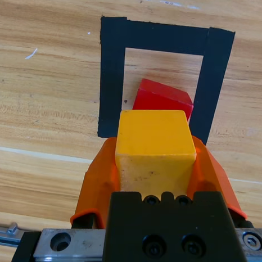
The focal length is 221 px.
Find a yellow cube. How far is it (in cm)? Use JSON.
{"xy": [154, 145], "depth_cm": 11.8}
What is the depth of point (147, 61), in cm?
17.9
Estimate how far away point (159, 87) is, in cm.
17.1
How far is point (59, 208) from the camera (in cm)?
25.3
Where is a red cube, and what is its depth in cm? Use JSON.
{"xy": [163, 96], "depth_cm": 14.9}
